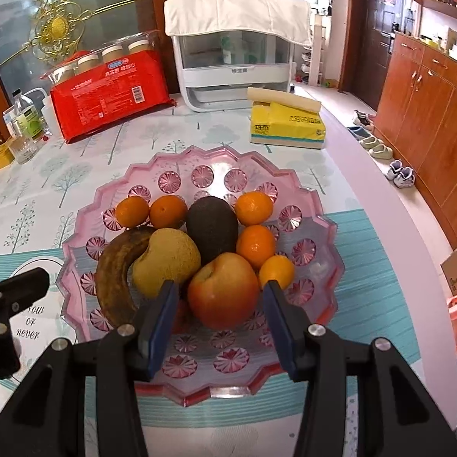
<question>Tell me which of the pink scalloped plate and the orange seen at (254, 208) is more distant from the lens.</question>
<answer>orange</answer>
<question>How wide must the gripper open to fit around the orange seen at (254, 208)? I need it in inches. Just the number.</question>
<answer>1.6</answer>
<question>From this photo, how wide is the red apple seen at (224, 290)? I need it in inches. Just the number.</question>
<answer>2.5</answer>
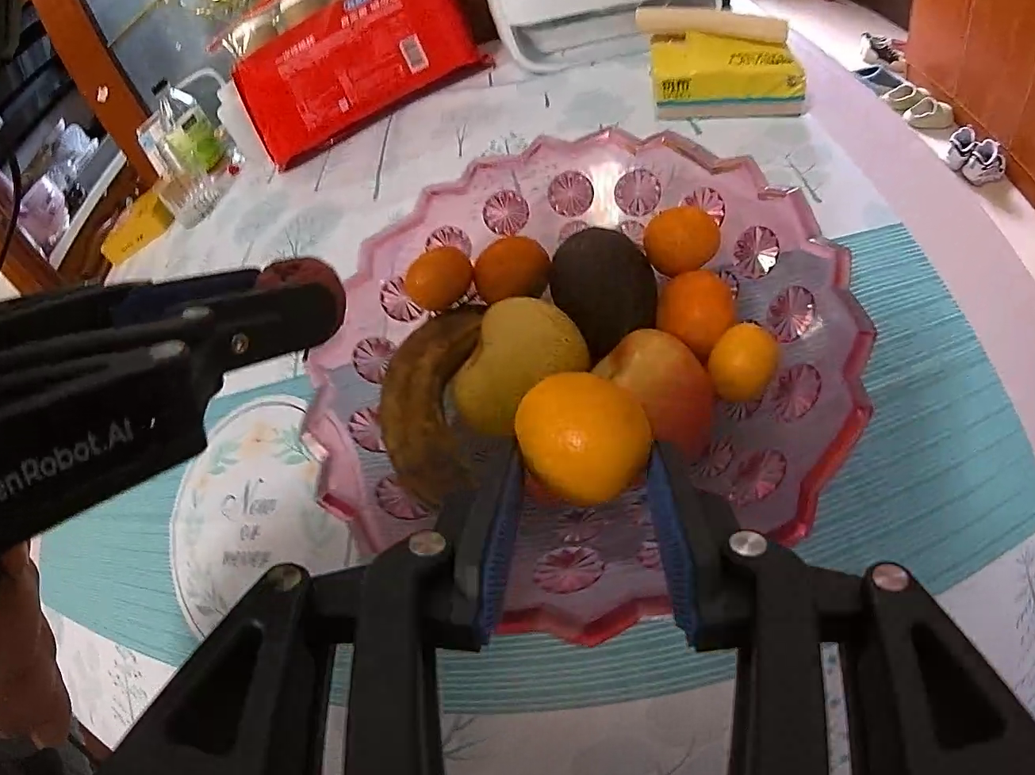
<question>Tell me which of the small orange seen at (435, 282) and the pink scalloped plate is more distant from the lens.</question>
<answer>small orange</answer>
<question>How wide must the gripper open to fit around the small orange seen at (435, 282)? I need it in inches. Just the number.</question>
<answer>1.5</answer>
